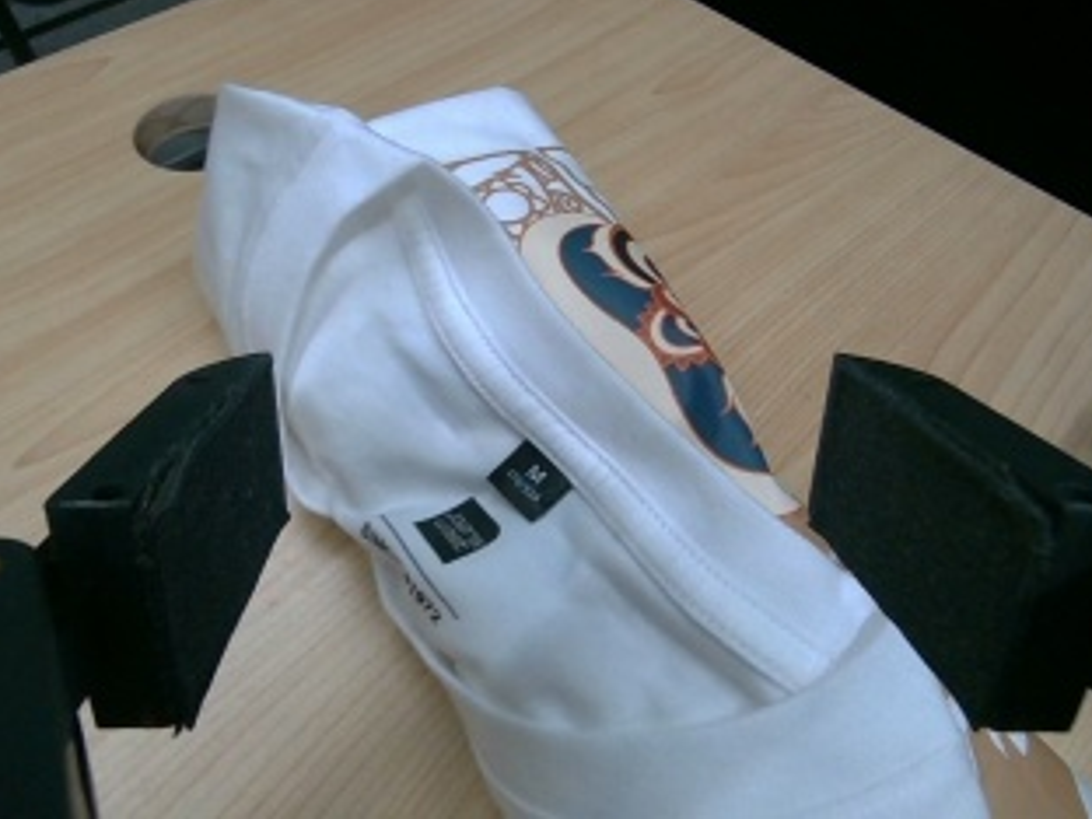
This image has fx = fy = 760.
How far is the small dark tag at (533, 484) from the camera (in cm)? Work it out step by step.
Physical size ≈ 1.5 cm
Opposite edges: (507, 458), (552, 503)
Size in pixels = √((552 − 507)² + (503 − 458)²) = 64 px
Depth = focal length × physical size / size in pixels = 760 × 1.5 / 64 = 17.8 cm
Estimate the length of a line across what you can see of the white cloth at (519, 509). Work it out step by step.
Physical size ≈ 9.7 cm
Opposite edges: (384, 601), (719, 373)
Size in pixels = √((719 − 384)² + (601 − 373)²) = 405 px
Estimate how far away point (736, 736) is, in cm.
13.7
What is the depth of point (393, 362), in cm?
19.1
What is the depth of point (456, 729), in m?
0.192
